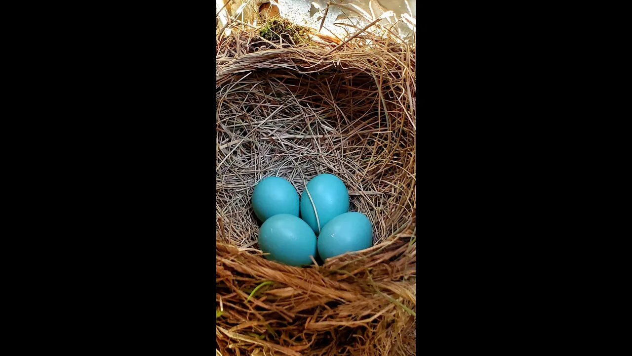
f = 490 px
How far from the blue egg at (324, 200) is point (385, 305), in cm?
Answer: 6.6
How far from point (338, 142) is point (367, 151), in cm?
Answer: 1.7
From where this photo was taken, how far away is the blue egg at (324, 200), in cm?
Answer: 23.3
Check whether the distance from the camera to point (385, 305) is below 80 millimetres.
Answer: No
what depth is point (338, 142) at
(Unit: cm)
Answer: 26.0
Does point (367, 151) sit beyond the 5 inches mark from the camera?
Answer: Yes
